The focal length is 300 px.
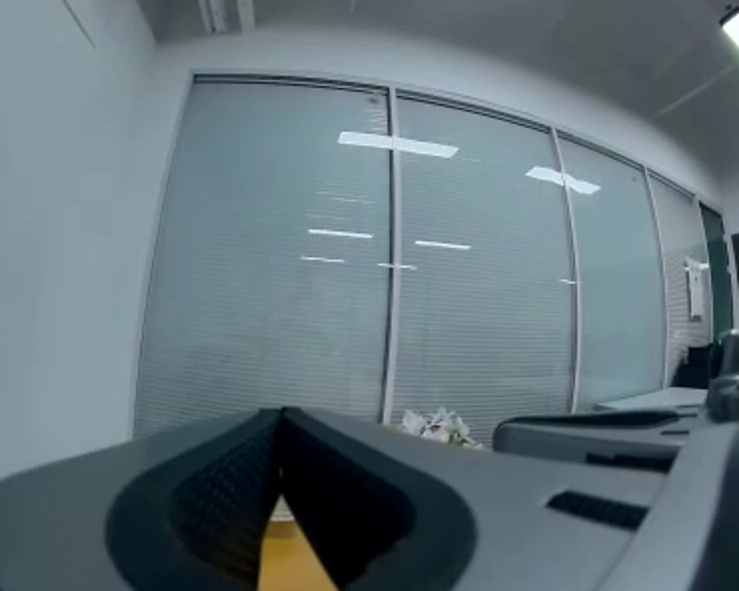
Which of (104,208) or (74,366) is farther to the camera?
(104,208)

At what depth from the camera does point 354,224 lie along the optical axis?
1.29 m

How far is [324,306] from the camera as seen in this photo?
123.4 centimetres

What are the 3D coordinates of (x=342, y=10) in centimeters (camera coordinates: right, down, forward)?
(-3.9, -163.7, 133.7)

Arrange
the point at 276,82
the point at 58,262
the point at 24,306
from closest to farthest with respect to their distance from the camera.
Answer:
the point at 24,306 < the point at 58,262 < the point at 276,82

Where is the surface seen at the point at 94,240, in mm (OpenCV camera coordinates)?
(-1036, -200, 826)

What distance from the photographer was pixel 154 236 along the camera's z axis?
997 millimetres

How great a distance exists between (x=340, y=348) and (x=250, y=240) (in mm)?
583

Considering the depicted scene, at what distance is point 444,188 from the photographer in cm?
143.5

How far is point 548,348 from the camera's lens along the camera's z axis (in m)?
1.57

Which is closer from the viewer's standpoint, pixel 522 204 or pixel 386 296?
pixel 386 296

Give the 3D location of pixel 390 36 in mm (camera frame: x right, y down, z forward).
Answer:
(214, -1447, 1411)

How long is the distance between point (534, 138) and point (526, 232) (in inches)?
24.61

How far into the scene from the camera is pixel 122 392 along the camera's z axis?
3.005 ft

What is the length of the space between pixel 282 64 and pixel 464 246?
1254 millimetres

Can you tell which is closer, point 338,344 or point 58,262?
point 58,262

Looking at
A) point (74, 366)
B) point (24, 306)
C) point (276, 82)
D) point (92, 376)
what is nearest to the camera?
point (24, 306)

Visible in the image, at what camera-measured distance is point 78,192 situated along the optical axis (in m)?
0.68

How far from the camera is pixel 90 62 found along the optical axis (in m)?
0.57

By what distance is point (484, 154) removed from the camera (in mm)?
1533

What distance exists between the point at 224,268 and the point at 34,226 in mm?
710

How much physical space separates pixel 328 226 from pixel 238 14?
1.18 metres

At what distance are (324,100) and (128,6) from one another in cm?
101.8
